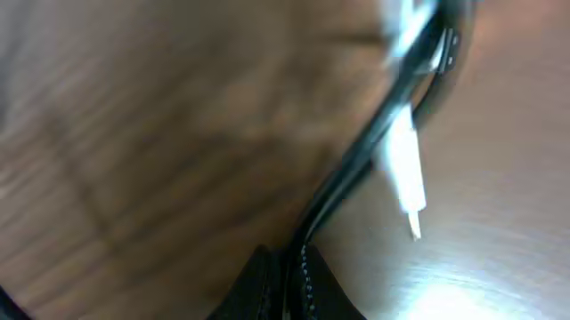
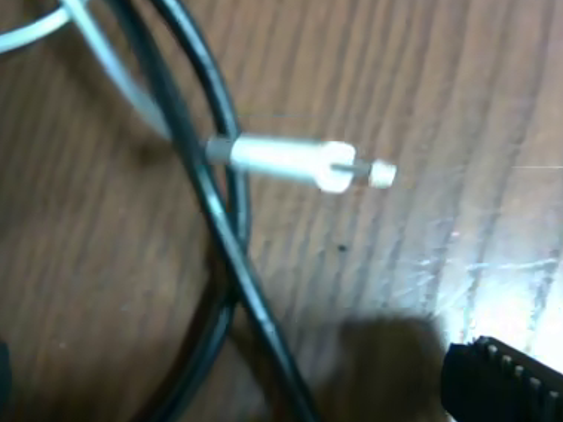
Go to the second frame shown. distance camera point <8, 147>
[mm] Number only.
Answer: 101
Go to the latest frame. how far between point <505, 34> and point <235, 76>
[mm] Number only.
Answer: 66
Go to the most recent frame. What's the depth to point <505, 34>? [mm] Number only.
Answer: 120
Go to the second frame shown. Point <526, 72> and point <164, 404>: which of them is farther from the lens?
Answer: point <526, 72>
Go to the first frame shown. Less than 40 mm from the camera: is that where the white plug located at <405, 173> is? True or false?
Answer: false
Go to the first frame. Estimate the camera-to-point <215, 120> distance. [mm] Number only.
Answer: 109
